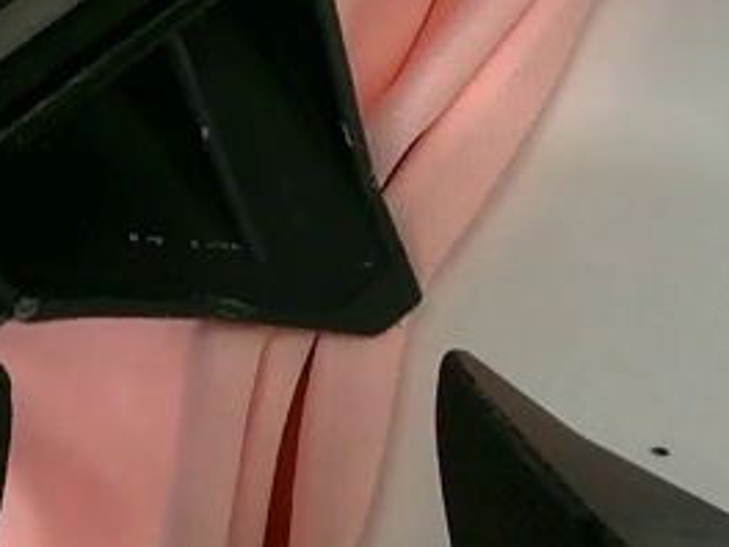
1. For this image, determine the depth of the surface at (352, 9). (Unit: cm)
It's roughly 20.1 centimetres from the lens.
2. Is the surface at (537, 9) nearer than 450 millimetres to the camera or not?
Yes.
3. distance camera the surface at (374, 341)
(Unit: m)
That's 0.205 metres.
